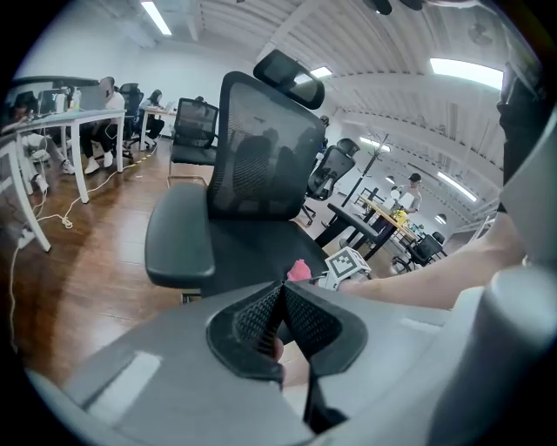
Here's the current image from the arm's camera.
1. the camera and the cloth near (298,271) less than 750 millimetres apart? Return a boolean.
true
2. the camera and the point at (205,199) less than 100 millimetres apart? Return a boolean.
false
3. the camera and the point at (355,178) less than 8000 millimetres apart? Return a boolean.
true
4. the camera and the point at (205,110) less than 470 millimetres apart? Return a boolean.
false
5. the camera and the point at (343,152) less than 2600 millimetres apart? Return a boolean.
true
